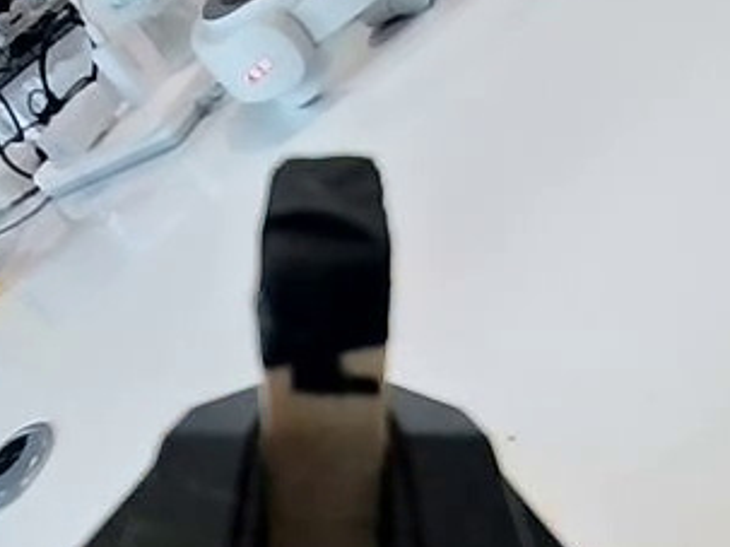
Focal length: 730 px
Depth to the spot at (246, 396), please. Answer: Roughly 88 mm
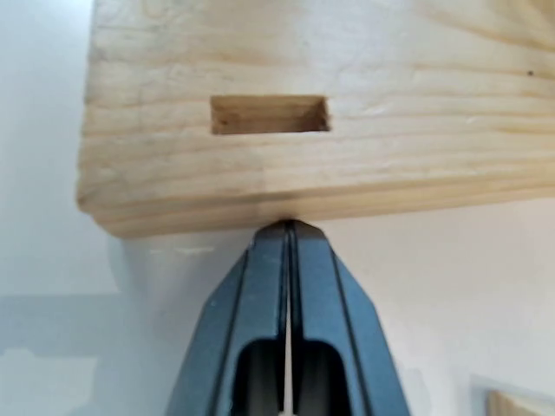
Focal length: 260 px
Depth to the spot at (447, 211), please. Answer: Roughly 114 mm
